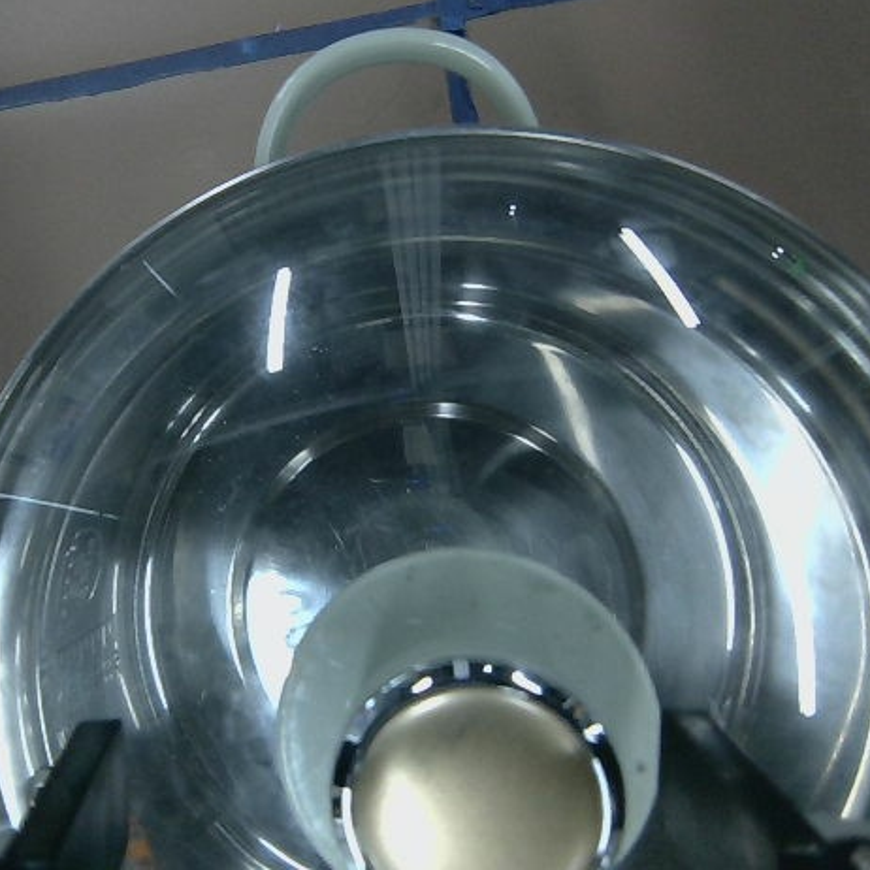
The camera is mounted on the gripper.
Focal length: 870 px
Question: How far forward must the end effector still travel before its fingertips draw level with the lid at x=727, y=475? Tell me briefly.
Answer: The lid at x=727, y=475: 7.4 cm.

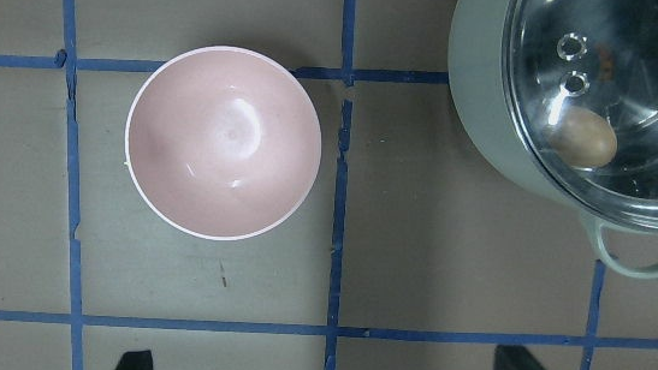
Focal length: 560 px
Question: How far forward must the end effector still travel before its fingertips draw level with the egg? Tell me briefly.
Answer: The egg: 26.2 cm.

